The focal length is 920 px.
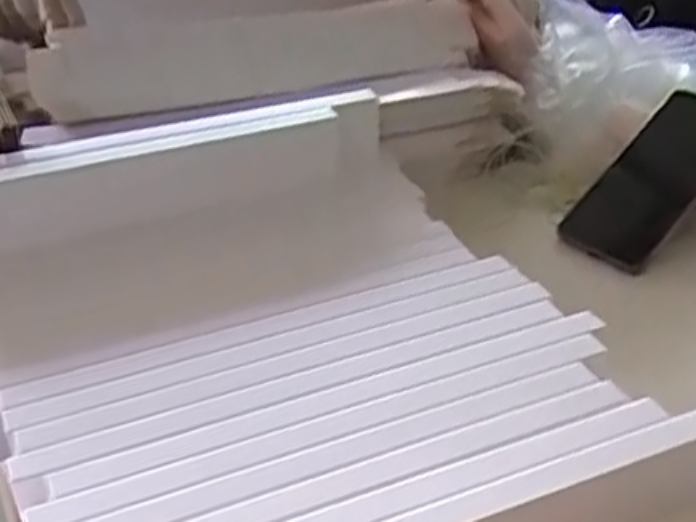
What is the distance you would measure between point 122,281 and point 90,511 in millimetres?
283

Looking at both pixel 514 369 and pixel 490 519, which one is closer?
pixel 490 519

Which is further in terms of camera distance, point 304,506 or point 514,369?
point 514,369

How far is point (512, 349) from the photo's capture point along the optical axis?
500 mm

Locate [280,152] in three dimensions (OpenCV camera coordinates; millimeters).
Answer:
(-48, -77, 654)

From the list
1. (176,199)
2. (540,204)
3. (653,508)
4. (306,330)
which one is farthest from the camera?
(540,204)

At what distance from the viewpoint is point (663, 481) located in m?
0.445

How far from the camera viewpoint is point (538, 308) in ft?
1.726

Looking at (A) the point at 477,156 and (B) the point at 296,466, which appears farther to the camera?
(A) the point at 477,156

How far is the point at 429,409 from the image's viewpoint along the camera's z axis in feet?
1.538

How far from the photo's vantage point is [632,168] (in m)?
0.674

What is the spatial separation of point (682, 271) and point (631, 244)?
40mm

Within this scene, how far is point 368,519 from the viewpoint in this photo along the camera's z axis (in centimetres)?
41.2

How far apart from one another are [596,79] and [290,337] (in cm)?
39.1

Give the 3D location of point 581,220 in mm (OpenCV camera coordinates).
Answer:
(174, -30, 678)

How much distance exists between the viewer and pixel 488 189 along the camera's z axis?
754 mm

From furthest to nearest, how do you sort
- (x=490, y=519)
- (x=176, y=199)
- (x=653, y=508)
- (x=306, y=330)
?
1. (x=176, y=199)
2. (x=306, y=330)
3. (x=653, y=508)
4. (x=490, y=519)

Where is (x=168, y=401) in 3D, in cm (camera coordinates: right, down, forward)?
(-9.2, 7.2, 47.5)

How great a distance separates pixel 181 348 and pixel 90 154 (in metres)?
0.167

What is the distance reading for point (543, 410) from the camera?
46.2 centimetres

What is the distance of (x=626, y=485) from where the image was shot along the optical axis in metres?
0.435

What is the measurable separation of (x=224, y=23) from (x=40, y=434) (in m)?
0.431
